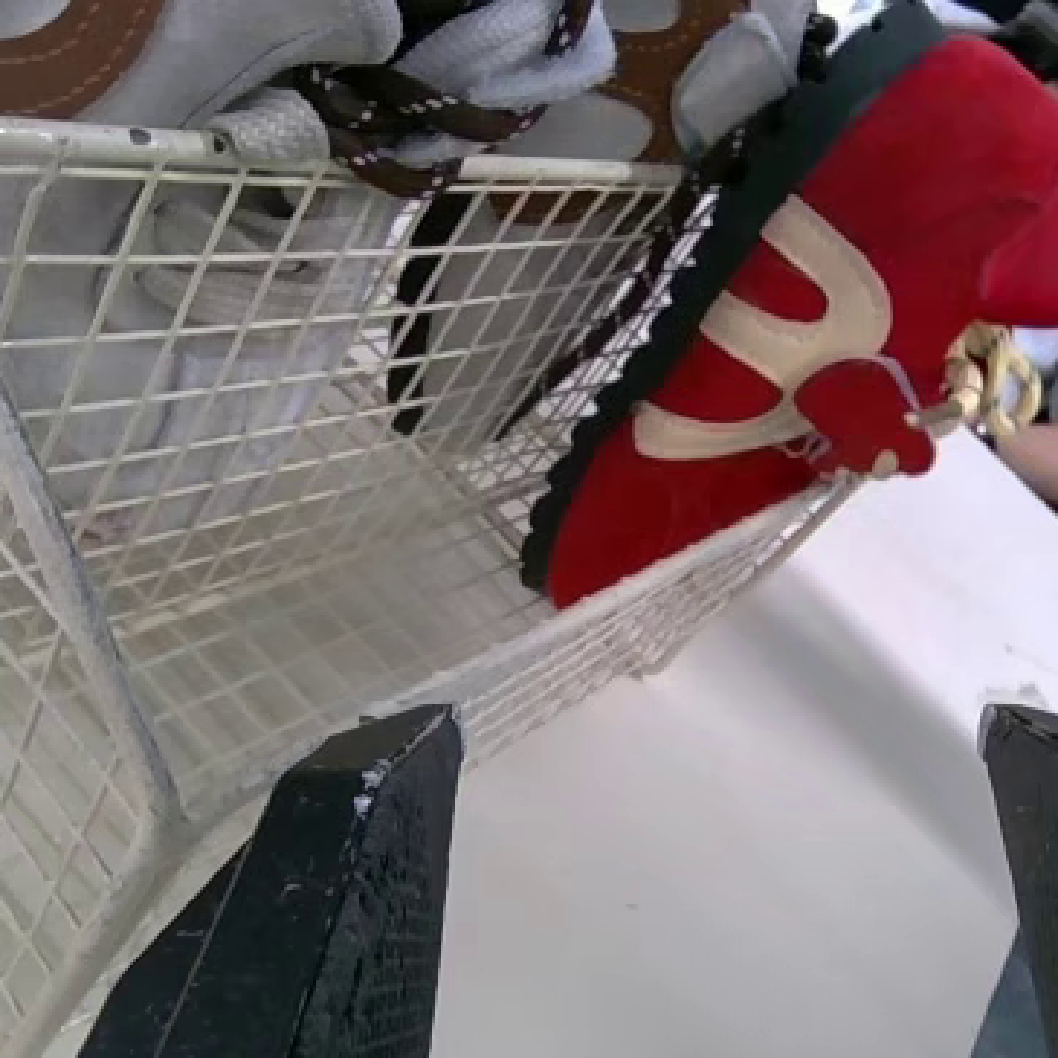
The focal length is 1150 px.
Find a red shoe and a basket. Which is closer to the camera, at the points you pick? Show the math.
Red shoe: at (960, 204), depth ~ 20.8 cm
Basket: at (265, 578), depth ~ 30.1 cm
Depths: 20.8 < 30.1
Answer: red shoe
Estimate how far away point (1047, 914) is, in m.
0.089
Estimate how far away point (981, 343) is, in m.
0.230
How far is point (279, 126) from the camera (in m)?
0.134
